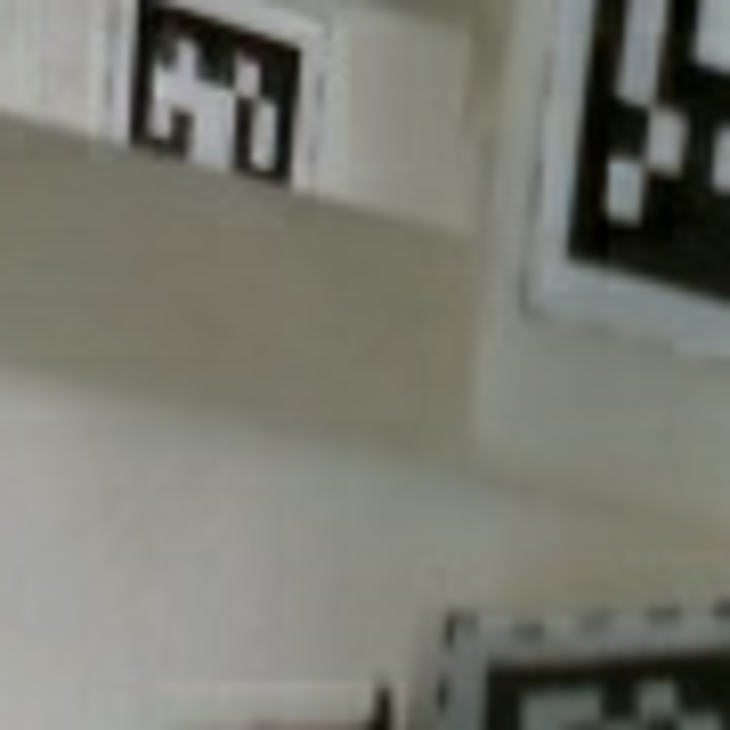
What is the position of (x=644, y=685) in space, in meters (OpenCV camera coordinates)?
(0.017, 0.011, 0.077)

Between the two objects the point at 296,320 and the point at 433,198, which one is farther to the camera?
the point at 433,198

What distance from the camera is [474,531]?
9.3 centimetres

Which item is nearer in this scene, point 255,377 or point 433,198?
point 255,377

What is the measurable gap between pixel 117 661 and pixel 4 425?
0.041 ft

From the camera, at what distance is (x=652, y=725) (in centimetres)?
7.5

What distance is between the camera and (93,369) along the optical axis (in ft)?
0.308

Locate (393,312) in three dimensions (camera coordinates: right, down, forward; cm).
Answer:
(0.2, -0.2, 10.7)

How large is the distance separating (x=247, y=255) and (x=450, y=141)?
56mm

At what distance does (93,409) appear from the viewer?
0.305 feet

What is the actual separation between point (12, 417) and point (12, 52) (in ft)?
0.241

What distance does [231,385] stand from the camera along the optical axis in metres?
0.096

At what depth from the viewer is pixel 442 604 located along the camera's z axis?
0.094 m

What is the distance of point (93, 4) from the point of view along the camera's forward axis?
0.522 feet

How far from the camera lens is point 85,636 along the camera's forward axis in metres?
0.097

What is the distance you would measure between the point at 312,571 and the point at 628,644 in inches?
0.99

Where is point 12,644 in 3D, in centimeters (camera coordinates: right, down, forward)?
(-2.5, 1.1, 9.7)

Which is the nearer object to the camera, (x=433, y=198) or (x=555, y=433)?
(x=555, y=433)

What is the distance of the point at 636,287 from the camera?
0.297 ft
